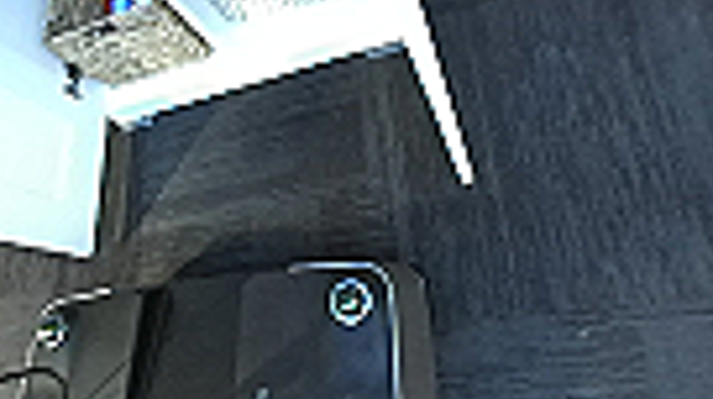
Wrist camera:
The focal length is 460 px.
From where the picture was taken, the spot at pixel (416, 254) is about 34.9 inches away.
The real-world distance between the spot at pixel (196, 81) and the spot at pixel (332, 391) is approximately 32.3 inches.
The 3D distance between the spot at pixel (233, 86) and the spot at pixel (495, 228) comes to 28.1 inches.
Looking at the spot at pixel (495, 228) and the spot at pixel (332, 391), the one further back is the spot at pixel (495, 228).
